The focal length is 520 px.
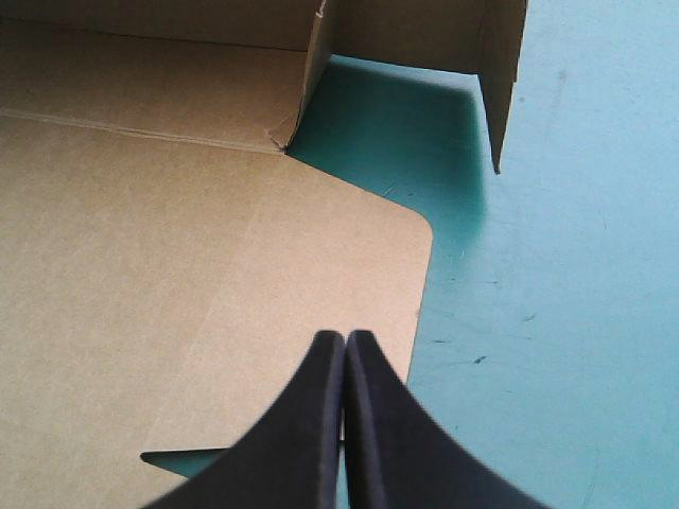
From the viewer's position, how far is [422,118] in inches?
13.09

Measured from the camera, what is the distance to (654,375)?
0.753ft

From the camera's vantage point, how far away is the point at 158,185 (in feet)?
1.009

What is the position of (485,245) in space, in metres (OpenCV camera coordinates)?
(0.077, 0.008, 0.273)

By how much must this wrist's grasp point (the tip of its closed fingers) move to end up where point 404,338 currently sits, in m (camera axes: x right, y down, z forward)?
(0.030, 0.019, 0.122)

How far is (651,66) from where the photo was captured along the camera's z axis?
348 mm

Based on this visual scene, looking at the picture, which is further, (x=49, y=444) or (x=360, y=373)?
(x=49, y=444)

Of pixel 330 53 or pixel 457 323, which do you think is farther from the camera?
pixel 330 53

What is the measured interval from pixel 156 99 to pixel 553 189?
0.845 ft

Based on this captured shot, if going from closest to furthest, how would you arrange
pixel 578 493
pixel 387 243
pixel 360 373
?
pixel 360 373
pixel 578 493
pixel 387 243

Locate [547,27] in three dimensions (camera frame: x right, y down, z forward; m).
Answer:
(0.150, -0.146, 0.380)

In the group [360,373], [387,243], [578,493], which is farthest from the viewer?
[387,243]

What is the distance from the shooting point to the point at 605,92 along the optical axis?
1.105 ft

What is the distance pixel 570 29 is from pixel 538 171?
14.2 centimetres

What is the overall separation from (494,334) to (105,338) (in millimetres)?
184

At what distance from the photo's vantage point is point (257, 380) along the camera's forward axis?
235 mm

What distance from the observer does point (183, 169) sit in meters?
0.314

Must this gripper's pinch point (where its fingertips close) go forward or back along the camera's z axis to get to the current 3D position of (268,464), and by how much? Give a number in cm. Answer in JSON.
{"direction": "back", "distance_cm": 5.4}

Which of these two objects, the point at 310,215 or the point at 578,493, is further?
the point at 310,215

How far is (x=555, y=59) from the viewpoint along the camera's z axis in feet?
1.176

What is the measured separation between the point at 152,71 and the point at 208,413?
0.250 metres

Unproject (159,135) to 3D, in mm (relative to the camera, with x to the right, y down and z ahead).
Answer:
(-113, -60, 333)

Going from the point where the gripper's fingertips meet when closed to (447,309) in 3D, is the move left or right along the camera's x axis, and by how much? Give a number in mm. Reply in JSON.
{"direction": "right", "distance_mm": 51}

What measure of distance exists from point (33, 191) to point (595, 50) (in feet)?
1.220

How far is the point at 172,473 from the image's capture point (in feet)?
0.706

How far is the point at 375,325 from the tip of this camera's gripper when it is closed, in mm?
127

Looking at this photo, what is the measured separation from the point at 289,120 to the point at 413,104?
0.266 feet
